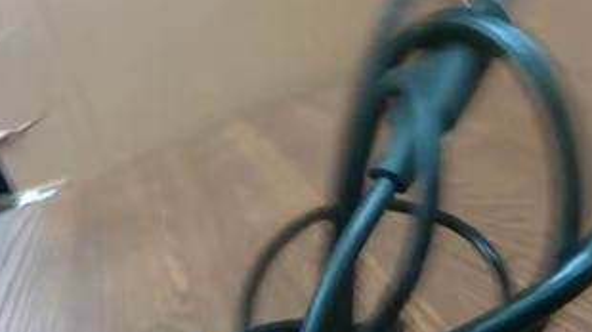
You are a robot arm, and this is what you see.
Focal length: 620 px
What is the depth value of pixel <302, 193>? roughly 69.9 cm
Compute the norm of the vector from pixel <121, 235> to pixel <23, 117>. roughly 32.1 cm
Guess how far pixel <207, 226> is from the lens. roughly 69.4 cm
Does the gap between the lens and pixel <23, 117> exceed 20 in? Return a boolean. true
